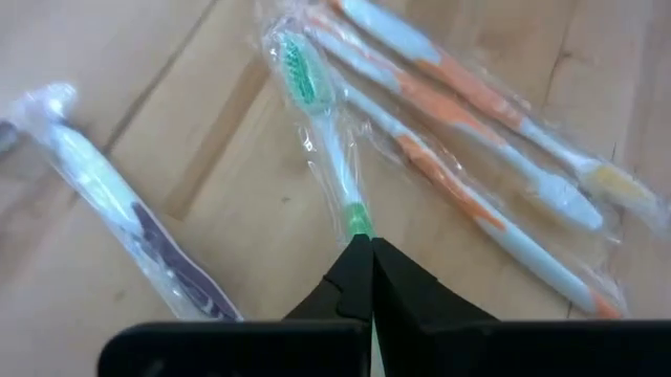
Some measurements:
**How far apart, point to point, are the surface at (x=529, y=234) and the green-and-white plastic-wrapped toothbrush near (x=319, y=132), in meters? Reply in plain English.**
The segment joining the surface at (x=529, y=234) and the green-and-white plastic-wrapped toothbrush near (x=319, y=132) has a length of 0.106 m.

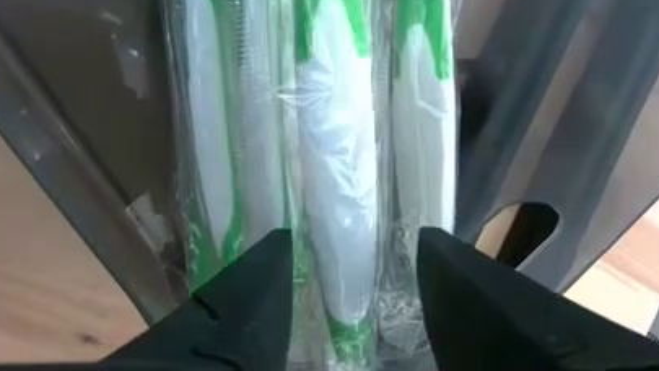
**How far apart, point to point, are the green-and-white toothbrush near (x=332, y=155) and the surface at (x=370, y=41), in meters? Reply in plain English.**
The segment joining the green-and-white toothbrush near (x=332, y=155) and the surface at (x=370, y=41) has a length of 0.025 m.

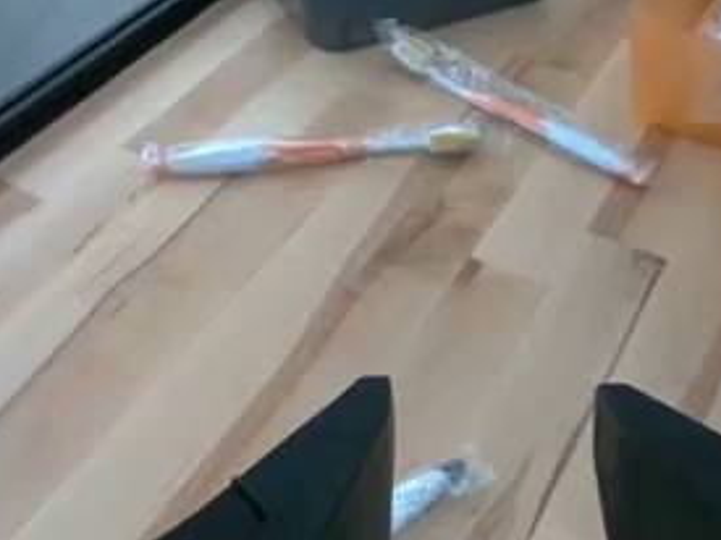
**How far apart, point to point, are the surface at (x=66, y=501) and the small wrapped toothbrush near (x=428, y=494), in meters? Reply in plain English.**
The segment joining the surface at (x=66, y=501) and the small wrapped toothbrush near (x=428, y=494) has a length of 0.144 m.

